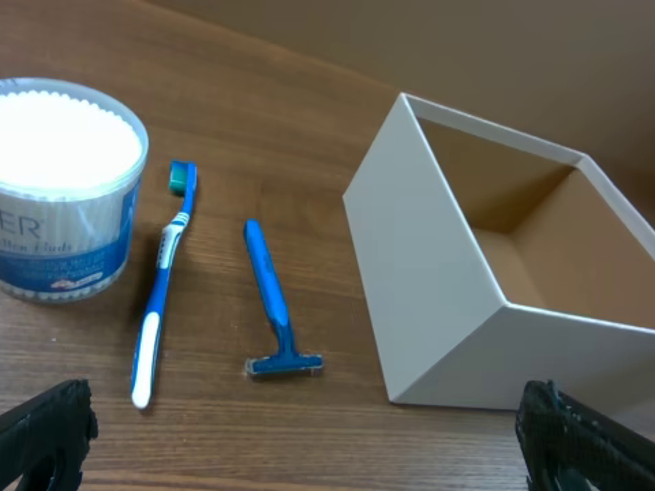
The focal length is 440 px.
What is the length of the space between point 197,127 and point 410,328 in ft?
0.799

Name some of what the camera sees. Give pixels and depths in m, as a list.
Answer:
- slim blue plastic razor [268, 292]: 0.269 m
- square cream-white cardboard box [444, 300]: 0.230 m

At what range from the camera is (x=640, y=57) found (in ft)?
2.019

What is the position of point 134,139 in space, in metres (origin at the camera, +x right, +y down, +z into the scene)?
(-0.095, -0.052, 0.214)

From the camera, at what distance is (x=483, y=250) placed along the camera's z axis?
0.411 m

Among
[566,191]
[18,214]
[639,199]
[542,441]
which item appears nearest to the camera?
[542,441]

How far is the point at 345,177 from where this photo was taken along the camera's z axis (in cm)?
40.3

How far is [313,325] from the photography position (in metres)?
0.278

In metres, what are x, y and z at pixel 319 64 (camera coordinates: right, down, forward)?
(-0.010, -0.226, 0.554)

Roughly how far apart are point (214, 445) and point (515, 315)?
15.1 centimetres

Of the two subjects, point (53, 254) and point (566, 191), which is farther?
point (566, 191)

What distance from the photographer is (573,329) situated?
8.36 inches

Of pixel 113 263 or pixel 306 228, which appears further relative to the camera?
pixel 306 228

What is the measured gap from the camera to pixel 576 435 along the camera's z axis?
0.077 meters

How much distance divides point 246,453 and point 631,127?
76.0 centimetres

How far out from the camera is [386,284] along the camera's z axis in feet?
0.946

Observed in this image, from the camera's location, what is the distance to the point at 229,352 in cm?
24.2

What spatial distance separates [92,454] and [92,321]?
0.220 ft
